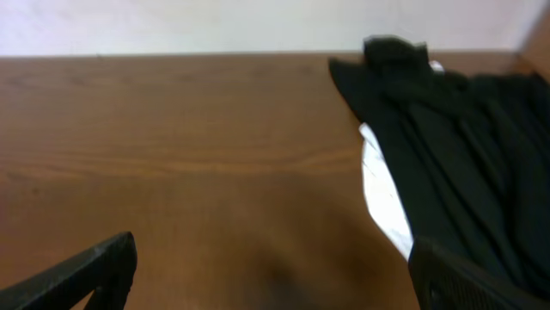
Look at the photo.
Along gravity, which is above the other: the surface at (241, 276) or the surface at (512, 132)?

The surface at (512, 132) is higher.

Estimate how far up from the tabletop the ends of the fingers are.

The tips are 150 millimetres up.

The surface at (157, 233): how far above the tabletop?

Its height is 0 millimetres.

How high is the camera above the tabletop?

The camera is at 240 millimetres.

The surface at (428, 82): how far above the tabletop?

It's 25 millimetres up.

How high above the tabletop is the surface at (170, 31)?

Its height is 45 millimetres.

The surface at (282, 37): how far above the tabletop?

Its height is 30 millimetres.

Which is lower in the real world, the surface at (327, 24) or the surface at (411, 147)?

The surface at (411, 147) is lower.

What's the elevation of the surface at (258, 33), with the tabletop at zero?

Its height is 39 millimetres.

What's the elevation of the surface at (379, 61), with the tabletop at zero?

It's 25 millimetres up.

